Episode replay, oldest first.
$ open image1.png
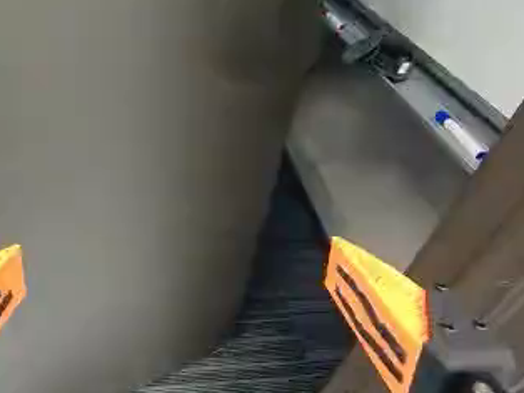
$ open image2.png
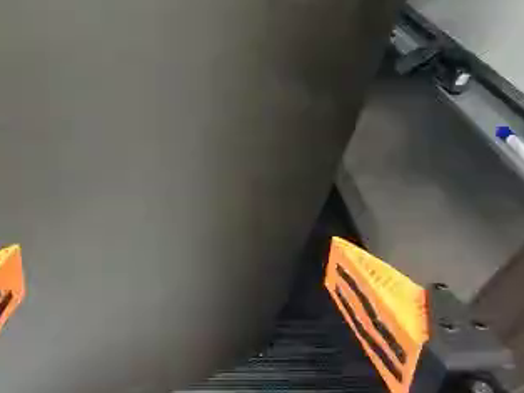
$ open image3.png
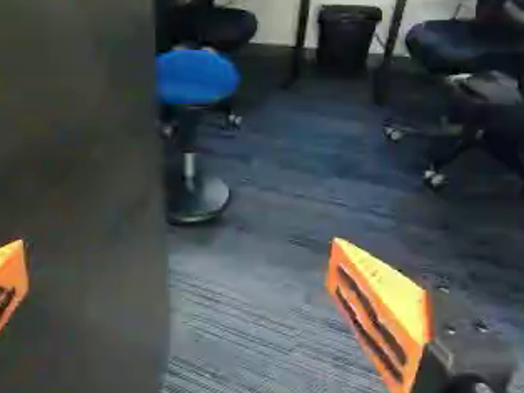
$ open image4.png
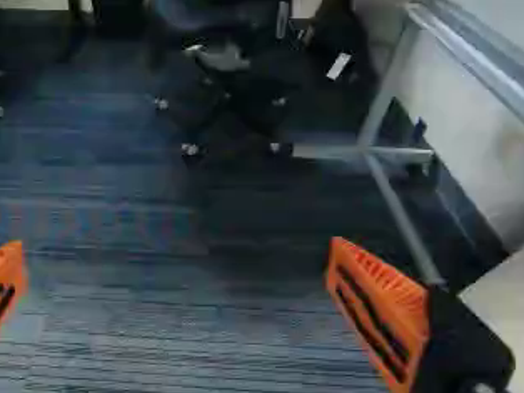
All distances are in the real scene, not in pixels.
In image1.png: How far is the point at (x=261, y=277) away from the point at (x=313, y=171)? 46.9 centimeters
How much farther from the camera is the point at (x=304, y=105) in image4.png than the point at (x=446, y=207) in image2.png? 94.5 centimeters
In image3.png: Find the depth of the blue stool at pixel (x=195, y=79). 117.2 centimeters
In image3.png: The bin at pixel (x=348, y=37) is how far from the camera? 262.8 centimeters
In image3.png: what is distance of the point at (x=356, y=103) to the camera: 239.8 centimeters
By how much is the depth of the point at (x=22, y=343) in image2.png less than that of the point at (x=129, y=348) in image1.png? 23.4 centimeters
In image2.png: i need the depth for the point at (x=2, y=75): 29.2 centimeters
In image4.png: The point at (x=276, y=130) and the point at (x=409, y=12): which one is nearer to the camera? The point at (x=409, y=12)
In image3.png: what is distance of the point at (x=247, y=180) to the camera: 171.6 centimeters
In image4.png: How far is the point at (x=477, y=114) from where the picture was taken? 152.2 centimeters
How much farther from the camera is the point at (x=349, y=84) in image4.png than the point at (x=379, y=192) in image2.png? 87.7 centimeters
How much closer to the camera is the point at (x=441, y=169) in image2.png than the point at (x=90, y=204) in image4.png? 21.1 centimeters
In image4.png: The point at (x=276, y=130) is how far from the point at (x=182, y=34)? 66.6 centimeters
